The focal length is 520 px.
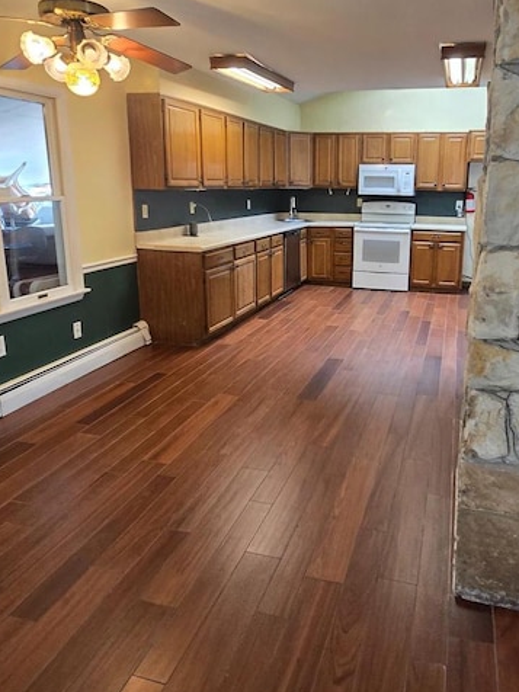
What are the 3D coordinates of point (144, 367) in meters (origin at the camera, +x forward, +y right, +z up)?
(4.44, -0.90, -0.15)

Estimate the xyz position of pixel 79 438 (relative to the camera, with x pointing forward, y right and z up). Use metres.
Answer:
(3.29, -1.03, -0.52)

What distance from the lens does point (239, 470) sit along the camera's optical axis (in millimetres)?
2859

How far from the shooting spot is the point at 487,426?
264cm

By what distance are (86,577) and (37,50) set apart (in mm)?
2189

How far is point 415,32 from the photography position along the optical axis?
3.10 metres

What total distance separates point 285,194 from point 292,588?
22.2 ft

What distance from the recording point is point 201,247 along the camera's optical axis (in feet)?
15.2

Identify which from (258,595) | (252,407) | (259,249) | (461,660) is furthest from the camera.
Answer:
(259,249)

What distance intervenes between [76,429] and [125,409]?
0.35 m

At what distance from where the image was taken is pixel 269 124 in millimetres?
6629

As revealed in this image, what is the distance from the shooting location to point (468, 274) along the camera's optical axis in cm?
691

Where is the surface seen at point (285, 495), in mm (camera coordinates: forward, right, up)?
(2631, 146, -719)

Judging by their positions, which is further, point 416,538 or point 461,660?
point 416,538

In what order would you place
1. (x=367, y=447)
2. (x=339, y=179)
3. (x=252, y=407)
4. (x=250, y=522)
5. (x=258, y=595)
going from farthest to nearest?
1. (x=339, y=179)
2. (x=252, y=407)
3. (x=367, y=447)
4. (x=250, y=522)
5. (x=258, y=595)

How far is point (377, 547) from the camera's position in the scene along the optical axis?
2.24 metres

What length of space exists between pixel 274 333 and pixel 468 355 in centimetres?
279

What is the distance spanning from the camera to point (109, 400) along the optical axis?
381cm

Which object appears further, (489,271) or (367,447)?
(367,447)

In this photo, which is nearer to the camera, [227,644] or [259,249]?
[227,644]

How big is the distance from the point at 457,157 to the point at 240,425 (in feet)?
17.5

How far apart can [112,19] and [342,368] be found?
2888 mm

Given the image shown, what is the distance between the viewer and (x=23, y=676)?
1796mm
